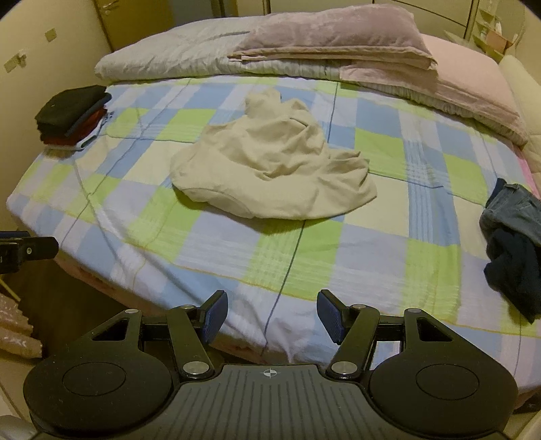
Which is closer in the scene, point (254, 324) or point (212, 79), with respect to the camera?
point (254, 324)

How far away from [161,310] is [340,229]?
1.271 ft

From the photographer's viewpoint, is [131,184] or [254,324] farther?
[131,184]

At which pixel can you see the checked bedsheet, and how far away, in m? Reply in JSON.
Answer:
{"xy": [369, 257], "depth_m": 0.454}

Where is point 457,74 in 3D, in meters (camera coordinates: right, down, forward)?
(0.653, -0.557, 0.548)

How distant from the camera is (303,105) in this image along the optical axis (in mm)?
680

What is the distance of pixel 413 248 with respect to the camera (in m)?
0.452

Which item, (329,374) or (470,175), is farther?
(470,175)

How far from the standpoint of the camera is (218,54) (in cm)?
78.8

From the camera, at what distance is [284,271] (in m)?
0.455

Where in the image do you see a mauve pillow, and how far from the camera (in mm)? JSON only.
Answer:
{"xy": [334, 37], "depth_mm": 642}

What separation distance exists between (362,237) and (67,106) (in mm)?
1049

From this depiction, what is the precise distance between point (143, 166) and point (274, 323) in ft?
1.751

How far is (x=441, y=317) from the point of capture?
0.373 meters

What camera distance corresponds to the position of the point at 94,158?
674 mm

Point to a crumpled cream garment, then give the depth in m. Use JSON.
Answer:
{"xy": [274, 171], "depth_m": 0.552}

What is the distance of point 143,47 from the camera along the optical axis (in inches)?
33.67

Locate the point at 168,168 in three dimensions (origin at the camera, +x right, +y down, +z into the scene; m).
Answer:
(-0.255, -0.179, 0.611)

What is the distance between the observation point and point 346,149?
600mm

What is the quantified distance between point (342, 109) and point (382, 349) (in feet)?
2.160
